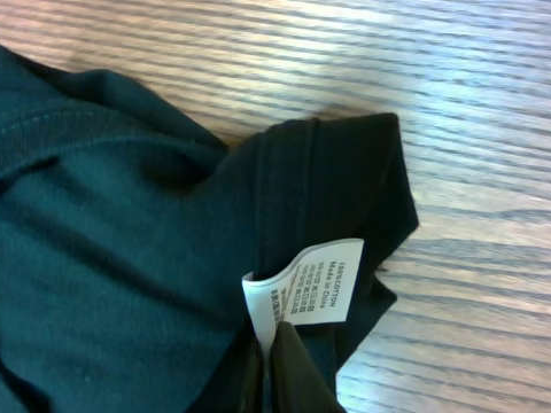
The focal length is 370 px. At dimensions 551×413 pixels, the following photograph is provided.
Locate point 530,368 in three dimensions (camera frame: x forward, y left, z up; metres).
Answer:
(0.145, -0.098, -0.062)

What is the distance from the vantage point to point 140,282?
0.367 feet

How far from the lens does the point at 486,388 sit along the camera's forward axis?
150 millimetres

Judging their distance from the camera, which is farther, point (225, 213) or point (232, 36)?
point (232, 36)

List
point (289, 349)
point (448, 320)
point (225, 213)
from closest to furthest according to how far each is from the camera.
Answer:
point (289, 349) → point (225, 213) → point (448, 320)

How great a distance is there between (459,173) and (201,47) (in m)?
0.112

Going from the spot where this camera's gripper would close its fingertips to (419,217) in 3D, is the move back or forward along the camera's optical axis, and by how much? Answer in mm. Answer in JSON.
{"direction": "forward", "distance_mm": 49}

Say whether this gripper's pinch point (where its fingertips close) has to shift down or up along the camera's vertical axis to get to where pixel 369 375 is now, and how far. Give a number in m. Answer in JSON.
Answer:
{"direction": "down", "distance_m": 0.038}

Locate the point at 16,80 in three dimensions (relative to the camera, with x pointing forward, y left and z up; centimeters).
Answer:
(12.7, 9.1, 4.4)

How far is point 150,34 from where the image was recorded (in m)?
0.153

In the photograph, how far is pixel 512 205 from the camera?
13.6 centimetres

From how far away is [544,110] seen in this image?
0.423 feet

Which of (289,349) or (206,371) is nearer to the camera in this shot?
(289,349)

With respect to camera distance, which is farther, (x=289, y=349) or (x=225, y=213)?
(x=225, y=213)

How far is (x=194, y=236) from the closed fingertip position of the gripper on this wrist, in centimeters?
3.5

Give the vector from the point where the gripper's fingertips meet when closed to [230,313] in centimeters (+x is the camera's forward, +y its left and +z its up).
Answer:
(1.1, 1.0, 0.4)

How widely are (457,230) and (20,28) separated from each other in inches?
8.18

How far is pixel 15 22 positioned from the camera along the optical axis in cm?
16.6

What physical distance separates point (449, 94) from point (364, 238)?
69 millimetres

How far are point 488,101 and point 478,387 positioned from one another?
111 mm

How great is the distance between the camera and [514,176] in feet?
0.441

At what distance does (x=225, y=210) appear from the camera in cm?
10.1

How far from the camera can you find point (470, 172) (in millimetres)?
137

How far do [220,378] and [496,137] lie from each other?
0.409ft

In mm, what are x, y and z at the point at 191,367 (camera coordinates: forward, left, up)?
(110, 25, -48)

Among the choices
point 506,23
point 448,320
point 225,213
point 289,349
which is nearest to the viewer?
point 289,349

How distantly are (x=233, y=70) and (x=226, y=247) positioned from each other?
8.0cm
